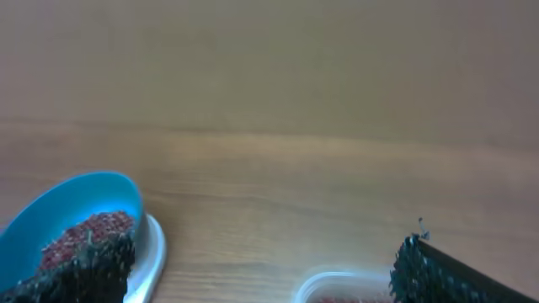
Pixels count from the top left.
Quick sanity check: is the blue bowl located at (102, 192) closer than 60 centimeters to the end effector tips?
yes

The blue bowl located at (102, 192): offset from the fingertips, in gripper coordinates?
left: 23.4 centimeters / down: 14.1 centimeters / forward: 25.0 centimeters

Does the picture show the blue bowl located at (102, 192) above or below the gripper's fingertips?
above

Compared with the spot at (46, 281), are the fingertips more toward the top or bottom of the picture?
top

